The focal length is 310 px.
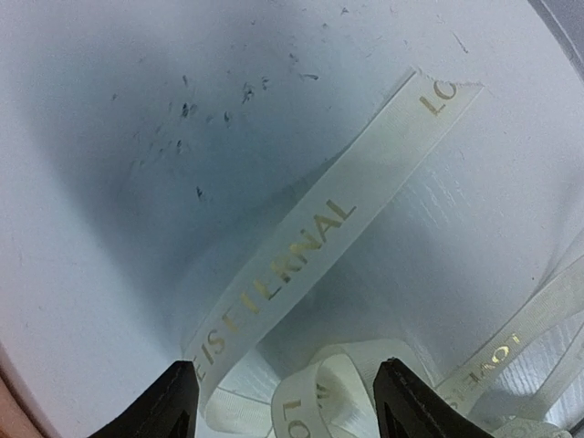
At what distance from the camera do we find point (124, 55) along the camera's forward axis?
113 mm

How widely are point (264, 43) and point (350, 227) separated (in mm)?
78

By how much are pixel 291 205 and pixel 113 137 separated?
0.082 meters

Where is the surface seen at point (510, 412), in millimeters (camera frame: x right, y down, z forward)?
(127, 109, 122)

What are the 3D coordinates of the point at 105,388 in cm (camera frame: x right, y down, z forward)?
(-10.4, 9.8, 14.4)

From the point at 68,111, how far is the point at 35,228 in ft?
0.215

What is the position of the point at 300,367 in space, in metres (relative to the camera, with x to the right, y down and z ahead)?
(0.007, 0.064, 0.127)

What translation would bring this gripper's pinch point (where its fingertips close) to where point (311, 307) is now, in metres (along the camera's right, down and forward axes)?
(0.008, -0.016, 0.028)

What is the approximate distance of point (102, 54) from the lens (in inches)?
4.48

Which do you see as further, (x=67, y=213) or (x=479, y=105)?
(x=67, y=213)

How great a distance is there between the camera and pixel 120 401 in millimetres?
144

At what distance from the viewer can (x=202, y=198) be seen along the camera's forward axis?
0.119 meters

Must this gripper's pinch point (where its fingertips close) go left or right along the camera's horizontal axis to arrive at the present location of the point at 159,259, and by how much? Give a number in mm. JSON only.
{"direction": "left", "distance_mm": 56}

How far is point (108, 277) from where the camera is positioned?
131mm

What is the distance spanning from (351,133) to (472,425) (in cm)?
9.9

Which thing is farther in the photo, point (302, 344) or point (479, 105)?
point (302, 344)

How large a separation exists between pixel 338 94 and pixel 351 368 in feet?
0.363

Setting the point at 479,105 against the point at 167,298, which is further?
the point at 167,298

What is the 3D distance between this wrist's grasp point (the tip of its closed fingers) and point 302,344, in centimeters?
3.1

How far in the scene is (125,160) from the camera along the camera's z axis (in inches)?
4.73

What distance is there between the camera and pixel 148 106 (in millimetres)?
116

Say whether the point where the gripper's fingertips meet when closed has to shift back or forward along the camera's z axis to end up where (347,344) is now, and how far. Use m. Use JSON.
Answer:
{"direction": "forward", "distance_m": 0.029}

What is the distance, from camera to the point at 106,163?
12.1 cm

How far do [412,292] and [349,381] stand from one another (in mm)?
48

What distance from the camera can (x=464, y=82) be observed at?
10.1cm
